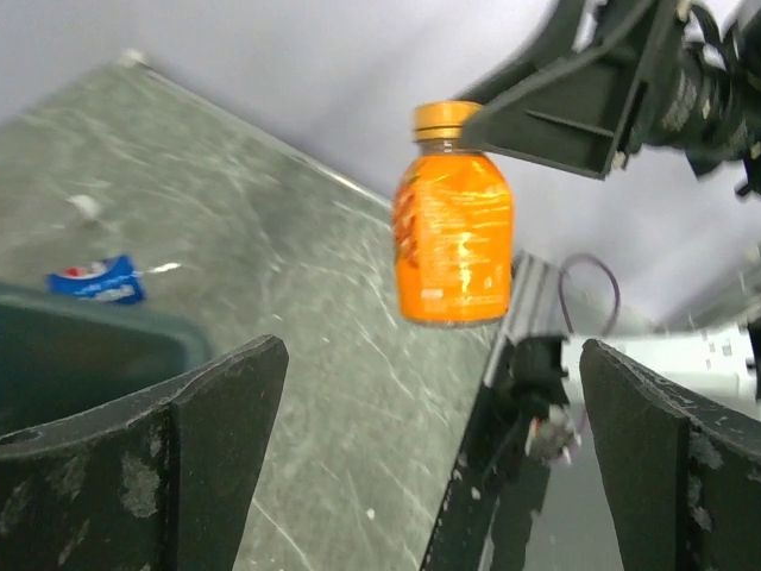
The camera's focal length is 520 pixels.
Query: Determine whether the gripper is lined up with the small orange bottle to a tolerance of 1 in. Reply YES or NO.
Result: NO
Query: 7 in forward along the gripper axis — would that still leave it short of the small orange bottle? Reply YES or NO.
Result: NO
